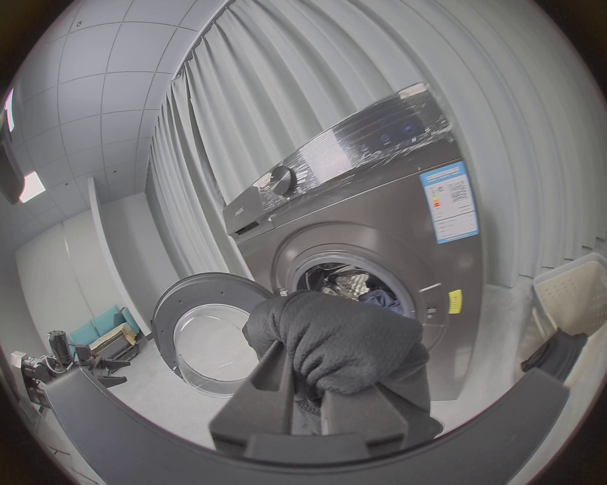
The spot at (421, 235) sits 225 millimetres from the camera.
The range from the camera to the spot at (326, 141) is 251 millimetres.
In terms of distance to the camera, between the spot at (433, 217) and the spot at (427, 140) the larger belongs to the spot at (433, 217).
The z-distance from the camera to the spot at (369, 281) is 684 millimetres.
